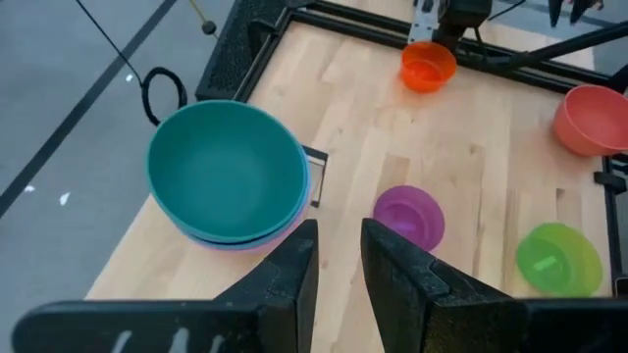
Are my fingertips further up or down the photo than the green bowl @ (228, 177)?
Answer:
The fingertips are further down in the photo.
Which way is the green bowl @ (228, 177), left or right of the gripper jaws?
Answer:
My answer: left.
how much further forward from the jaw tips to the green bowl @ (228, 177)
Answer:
Approx. 218 mm.
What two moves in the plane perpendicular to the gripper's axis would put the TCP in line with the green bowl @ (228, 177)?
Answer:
Move the gripper 104 mm left and 57 mm down.
